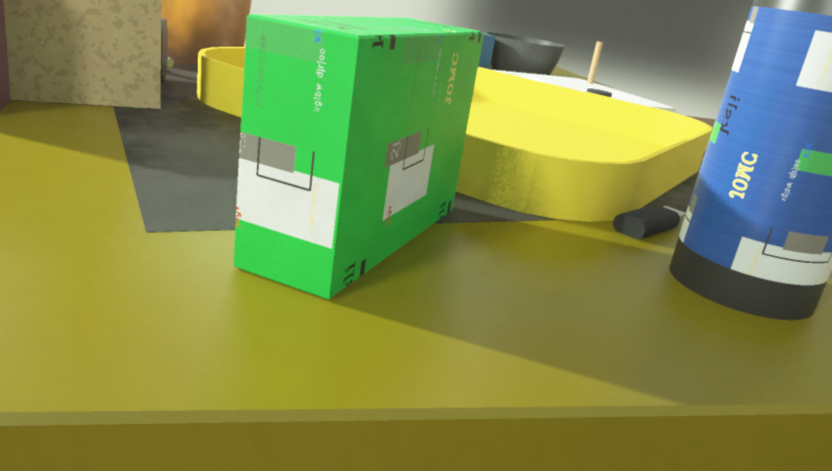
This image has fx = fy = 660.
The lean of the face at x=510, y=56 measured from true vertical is 16°.
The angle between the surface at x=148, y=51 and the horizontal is 90°.
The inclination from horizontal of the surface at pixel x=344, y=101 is 90°.
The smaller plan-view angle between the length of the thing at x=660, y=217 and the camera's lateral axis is 44°.
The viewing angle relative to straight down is 69°.
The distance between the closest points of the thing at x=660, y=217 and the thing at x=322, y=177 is 7.9cm.
